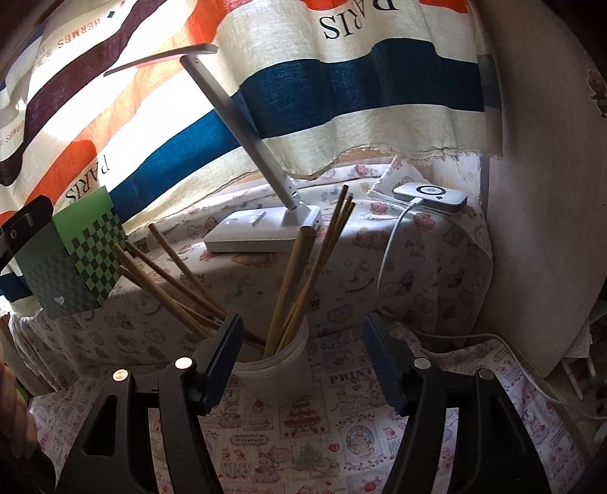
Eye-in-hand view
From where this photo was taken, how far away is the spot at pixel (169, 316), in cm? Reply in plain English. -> In camera coordinates, the spot at pixel (169, 316) has a depth of 25.5 cm.
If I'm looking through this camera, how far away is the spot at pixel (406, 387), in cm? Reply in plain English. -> The spot at pixel (406, 387) sits 6.3 cm from the camera.
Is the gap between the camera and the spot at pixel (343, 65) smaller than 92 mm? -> No
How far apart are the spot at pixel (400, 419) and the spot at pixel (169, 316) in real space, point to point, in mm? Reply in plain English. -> The spot at pixel (400, 419) and the spot at pixel (169, 316) are 295 mm apart.
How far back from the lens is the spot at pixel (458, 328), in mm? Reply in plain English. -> Seen from the camera, the spot at pixel (458, 328) lies at a depth of 334 mm.
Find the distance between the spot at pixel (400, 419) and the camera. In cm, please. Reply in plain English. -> Seen from the camera, the spot at pixel (400, 419) lies at a depth of 18.2 cm.
